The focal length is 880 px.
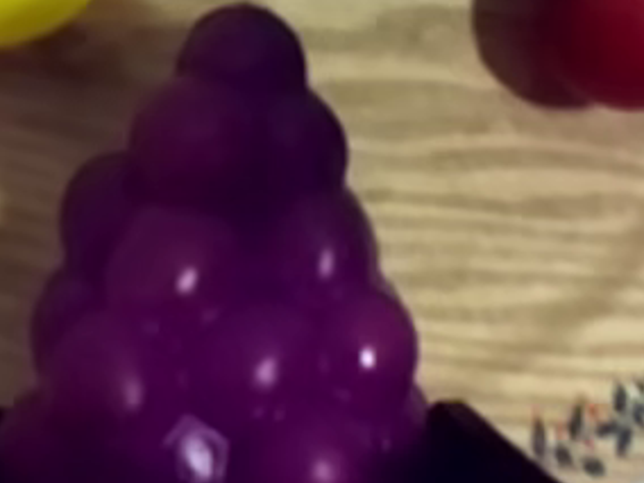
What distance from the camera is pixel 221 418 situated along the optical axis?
0.105m

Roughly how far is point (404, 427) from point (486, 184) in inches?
4.34

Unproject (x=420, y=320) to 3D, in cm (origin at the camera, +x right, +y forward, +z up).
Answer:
(2.5, 21.9, -2.0)

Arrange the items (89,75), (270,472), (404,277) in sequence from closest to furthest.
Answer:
(270,472)
(89,75)
(404,277)

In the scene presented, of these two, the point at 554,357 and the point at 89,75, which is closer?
the point at 89,75

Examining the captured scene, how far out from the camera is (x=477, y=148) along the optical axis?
216mm

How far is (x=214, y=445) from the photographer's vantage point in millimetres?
105

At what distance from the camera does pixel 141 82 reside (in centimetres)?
19.4

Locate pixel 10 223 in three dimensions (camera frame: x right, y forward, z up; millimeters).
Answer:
(-70, 190, 4)

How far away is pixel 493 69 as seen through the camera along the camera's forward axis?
8.41 inches

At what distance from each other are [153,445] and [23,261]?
0.337 ft

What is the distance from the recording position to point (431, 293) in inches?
8.61

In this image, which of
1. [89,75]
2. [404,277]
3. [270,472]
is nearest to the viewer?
[270,472]

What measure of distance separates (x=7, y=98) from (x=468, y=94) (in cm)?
11.0

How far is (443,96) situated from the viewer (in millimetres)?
212

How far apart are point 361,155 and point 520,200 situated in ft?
0.144

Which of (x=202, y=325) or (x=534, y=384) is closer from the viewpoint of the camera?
(x=202, y=325)

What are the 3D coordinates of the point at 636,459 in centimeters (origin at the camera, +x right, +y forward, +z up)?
(9.0, 23.2, -6.0)

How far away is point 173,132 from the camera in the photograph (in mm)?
115

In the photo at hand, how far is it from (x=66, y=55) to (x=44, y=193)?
32 millimetres

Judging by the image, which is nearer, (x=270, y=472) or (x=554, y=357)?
(x=270, y=472)

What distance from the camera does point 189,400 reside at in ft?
0.344
